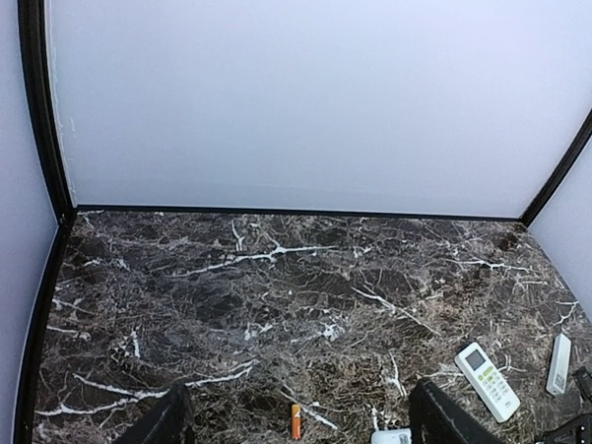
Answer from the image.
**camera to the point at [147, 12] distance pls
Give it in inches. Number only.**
14.1

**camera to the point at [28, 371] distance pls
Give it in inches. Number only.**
12.1

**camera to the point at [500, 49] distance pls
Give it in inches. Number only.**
19.3

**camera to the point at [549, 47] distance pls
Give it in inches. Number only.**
19.5

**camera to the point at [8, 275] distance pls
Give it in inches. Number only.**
12.8

